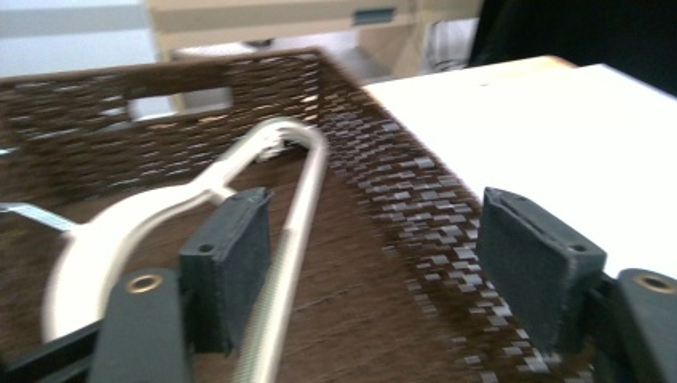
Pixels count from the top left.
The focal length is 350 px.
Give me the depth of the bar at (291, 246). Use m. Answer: 0.294 meters
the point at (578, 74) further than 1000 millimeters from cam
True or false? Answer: false
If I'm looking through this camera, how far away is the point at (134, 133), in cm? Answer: 30.4 centimeters
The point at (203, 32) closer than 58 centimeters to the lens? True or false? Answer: false
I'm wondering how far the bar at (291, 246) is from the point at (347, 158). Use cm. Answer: 10.0 centimeters
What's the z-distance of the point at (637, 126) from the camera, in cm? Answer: 49.8 centimeters
